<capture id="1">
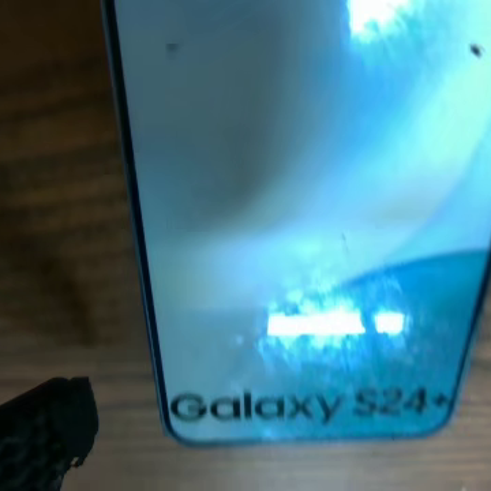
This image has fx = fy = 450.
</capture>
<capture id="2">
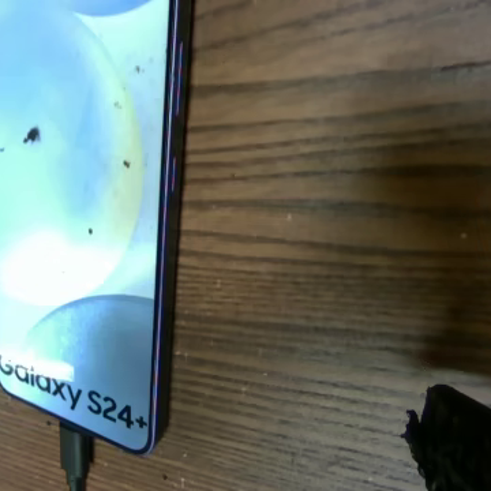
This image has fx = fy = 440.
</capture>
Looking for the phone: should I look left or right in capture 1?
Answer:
right
